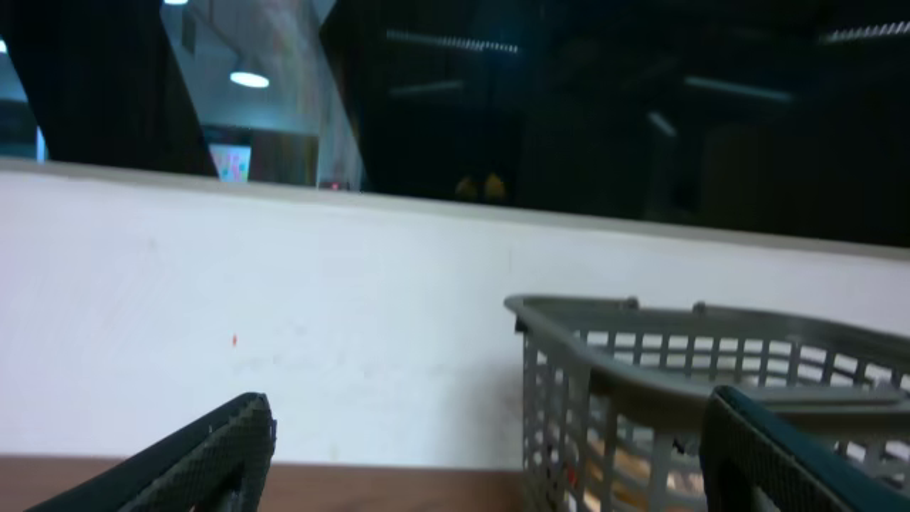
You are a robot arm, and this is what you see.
(1) Straight-line distance, gripper fingertips to the basket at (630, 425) in metres? Roughly is fine.
Solution: 0.24 m.
